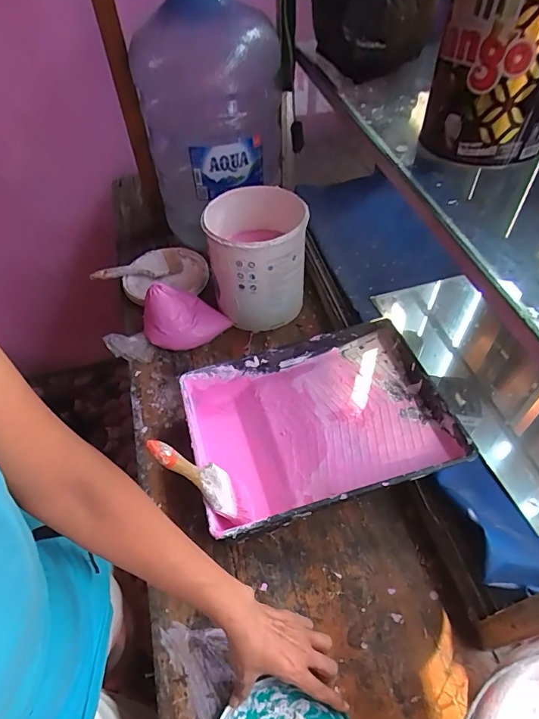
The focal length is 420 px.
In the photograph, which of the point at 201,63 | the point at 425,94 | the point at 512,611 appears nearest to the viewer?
the point at 512,611

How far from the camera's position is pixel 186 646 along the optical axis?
0.46 m

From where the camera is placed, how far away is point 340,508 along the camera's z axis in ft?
1.91

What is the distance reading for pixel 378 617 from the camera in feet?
1.57

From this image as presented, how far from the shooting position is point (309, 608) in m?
0.49

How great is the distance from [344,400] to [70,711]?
519 mm

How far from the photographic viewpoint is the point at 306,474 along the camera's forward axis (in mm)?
579

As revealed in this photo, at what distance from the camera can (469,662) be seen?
0.44m

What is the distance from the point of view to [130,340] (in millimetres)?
818

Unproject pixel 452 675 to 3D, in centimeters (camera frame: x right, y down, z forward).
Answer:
(21.2, 36.7, 43.4)

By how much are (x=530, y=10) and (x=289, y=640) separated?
2.087 ft

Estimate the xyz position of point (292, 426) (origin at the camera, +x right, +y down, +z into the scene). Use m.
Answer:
(0.034, 0.110, 0.639)

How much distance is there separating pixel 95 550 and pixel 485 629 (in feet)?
1.45

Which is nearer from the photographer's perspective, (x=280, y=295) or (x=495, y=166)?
(x=495, y=166)

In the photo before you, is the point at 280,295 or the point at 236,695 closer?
the point at 236,695

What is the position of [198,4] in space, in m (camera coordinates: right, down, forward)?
(-0.117, -0.554, 0.802)

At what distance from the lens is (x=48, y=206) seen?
1.35m

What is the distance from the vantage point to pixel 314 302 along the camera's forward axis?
0.91 m

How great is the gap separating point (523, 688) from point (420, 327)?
3.416 ft

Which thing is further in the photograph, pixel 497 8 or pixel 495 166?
pixel 495 166

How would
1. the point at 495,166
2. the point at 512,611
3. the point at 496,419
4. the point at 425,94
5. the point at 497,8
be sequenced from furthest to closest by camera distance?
the point at 496,419
the point at 425,94
the point at 495,166
the point at 497,8
the point at 512,611

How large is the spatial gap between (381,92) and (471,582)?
2.337ft

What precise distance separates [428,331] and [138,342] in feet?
2.59
